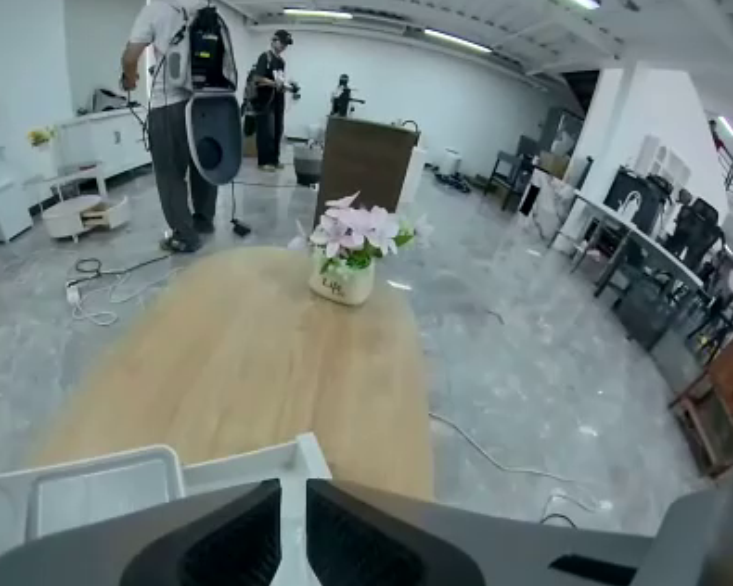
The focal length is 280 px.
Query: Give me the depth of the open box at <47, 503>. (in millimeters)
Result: ~91 millimeters
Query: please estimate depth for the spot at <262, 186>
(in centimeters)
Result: ~284 centimeters
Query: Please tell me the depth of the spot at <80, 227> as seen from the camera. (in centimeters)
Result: ~130 centimeters
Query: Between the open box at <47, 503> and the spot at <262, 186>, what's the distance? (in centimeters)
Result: ~316 centimeters
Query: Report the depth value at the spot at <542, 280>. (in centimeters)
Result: ~254 centimeters
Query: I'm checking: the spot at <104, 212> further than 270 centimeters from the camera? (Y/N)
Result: N
